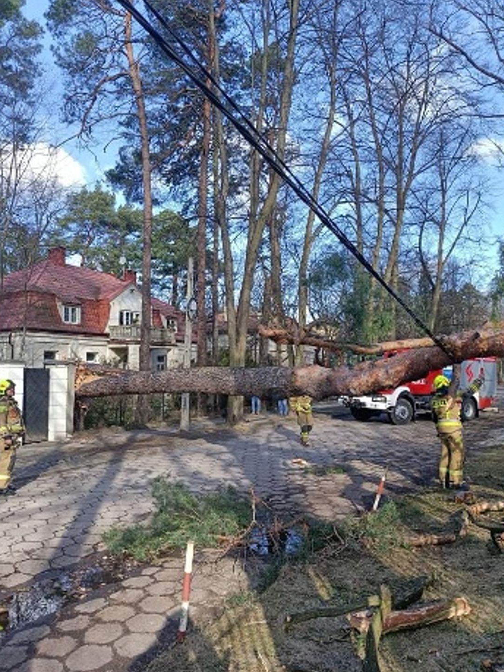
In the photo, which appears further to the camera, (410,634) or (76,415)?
(76,415)

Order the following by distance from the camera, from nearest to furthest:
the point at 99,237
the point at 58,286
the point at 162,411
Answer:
the point at 162,411 → the point at 58,286 → the point at 99,237

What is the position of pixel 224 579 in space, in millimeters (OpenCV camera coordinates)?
(-239, 2149, 5202)

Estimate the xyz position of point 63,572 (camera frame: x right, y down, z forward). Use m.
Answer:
(-1.74, 2.18, 5.43)

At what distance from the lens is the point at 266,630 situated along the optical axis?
4.14 metres

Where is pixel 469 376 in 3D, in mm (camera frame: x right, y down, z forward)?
(8243, 1545, 22398)

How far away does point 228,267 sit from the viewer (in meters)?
19.3

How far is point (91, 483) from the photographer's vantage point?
9.32 metres

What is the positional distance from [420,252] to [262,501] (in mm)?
21864

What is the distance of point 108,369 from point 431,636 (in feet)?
40.4

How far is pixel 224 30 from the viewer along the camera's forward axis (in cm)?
1997

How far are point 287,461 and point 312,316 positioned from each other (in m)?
13.8

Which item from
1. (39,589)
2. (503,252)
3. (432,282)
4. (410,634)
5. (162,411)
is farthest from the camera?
(432,282)

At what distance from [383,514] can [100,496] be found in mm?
4083

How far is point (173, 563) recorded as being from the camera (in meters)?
5.60

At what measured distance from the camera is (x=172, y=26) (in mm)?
16228

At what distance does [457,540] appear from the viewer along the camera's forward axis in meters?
6.25

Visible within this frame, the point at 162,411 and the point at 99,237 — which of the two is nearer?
the point at 162,411

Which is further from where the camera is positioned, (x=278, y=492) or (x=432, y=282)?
(x=432, y=282)

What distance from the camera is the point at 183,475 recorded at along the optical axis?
33.2 feet

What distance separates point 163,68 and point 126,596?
53.5 feet

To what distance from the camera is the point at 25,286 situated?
24521 mm

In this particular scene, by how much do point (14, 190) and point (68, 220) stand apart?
70.5ft
